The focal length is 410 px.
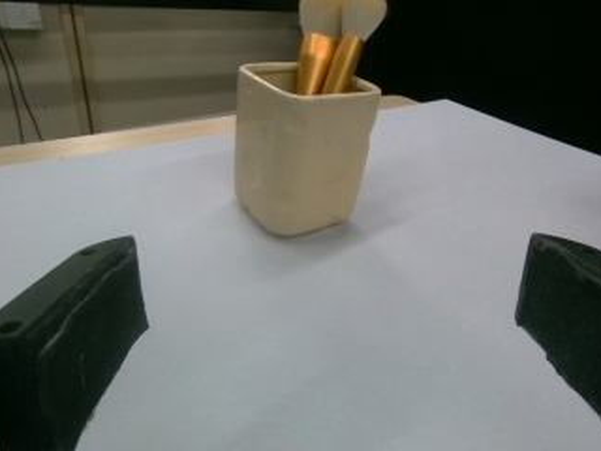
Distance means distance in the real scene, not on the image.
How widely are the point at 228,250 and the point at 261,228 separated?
0.04 metres

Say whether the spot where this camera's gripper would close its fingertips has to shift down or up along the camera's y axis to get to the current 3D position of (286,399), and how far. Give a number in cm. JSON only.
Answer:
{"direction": "down", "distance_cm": 7.7}

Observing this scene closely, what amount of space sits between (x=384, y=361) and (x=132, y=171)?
10.64 inches

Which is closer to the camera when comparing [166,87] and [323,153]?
[323,153]

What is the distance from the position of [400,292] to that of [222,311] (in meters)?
0.12

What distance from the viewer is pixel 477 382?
22.0cm

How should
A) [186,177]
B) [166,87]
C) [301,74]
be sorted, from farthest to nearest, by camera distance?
[166,87] → [186,177] → [301,74]

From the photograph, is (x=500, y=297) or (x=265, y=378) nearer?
(x=265, y=378)

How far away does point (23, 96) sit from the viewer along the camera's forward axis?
1185mm

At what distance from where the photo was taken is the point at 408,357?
228 mm

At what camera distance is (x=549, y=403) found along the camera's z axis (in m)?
0.21

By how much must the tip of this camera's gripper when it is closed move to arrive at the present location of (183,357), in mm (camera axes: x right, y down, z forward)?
(-67, 61, 94)

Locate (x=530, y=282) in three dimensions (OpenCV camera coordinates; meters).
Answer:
(0.051, 0.013, 0.091)

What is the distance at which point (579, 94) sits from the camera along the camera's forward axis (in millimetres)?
875

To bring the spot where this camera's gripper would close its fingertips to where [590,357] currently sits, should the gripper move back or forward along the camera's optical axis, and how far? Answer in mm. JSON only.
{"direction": "back", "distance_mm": 38}

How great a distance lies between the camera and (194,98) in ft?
5.17

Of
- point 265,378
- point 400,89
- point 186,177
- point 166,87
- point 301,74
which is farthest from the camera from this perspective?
point 166,87

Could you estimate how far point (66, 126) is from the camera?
1.32m

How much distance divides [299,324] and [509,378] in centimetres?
11.9

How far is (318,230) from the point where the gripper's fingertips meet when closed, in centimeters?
20.8

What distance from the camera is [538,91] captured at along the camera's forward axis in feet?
3.13

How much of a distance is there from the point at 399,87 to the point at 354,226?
46.26 inches

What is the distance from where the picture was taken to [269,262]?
0.925 ft

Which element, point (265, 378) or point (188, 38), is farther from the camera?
point (188, 38)

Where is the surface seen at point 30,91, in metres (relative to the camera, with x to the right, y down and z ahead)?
(-0.812, -0.405, 1.197)

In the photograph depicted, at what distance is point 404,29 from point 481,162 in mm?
977

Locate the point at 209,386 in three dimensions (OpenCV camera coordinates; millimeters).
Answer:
(-44, 78, 197)
